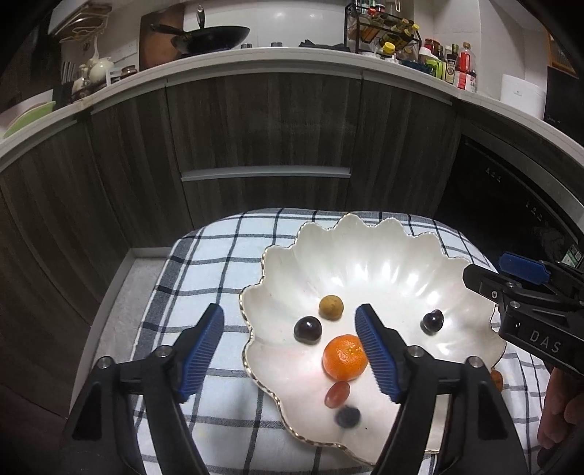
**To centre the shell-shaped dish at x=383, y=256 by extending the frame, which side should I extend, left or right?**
Right.

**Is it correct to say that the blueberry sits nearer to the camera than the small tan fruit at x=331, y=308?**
Yes.

